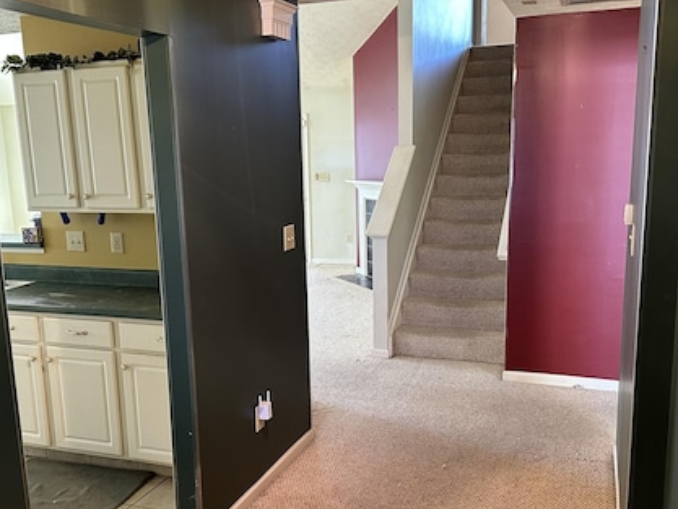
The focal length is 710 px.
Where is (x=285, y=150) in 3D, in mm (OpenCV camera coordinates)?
(-239, -459, 3159)

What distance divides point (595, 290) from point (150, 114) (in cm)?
283

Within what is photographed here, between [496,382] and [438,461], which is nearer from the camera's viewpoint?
[438,461]

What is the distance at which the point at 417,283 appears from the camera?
524cm

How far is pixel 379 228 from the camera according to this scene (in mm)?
4854

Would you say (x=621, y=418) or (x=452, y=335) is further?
(x=452, y=335)

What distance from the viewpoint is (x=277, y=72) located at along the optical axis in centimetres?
306

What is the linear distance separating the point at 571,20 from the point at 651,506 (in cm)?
283

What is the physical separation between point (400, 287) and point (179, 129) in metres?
3.01

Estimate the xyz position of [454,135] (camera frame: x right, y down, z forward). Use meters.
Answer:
(0.98, -1.00, 6.05)

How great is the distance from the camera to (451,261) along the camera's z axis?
210 inches

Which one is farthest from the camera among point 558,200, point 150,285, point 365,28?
point 365,28

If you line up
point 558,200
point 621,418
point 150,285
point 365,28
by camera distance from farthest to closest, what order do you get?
point 365,28 > point 558,200 > point 150,285 > point 621,418

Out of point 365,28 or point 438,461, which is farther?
point 365,28

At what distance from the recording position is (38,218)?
3.66 metres

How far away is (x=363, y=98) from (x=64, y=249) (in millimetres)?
3965

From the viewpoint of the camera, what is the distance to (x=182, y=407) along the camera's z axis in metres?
2.53

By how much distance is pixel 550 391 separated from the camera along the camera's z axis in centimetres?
427

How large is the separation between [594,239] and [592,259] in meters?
0.11

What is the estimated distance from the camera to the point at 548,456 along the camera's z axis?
11.1 feet

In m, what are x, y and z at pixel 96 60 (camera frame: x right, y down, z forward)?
(-1.04, -0.83, 3.05)

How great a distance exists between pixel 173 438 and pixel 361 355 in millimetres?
2559

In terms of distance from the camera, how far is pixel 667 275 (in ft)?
6.24
